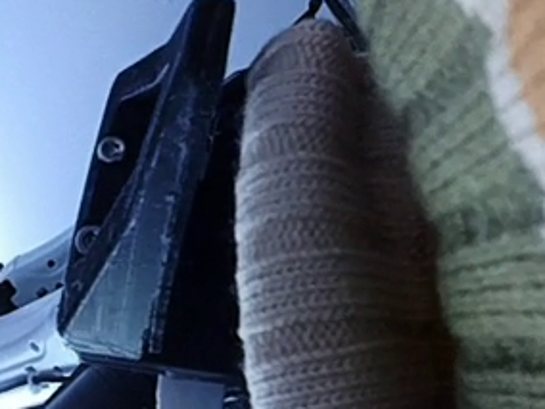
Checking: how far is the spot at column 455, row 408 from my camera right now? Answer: 0.081m, roughly.
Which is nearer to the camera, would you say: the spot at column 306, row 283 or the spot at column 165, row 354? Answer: The spot at column 306, row 283 sits closer.
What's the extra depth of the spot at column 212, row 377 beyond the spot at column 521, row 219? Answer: Roughly 0.083m farther from the camera.
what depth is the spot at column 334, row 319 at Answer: I'd estimate 0.080m.
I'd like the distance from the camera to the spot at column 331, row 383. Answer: The spot at column 331, row 383 sits about 0.077m away.
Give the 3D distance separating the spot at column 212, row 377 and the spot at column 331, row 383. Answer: Looks like 0.074m.
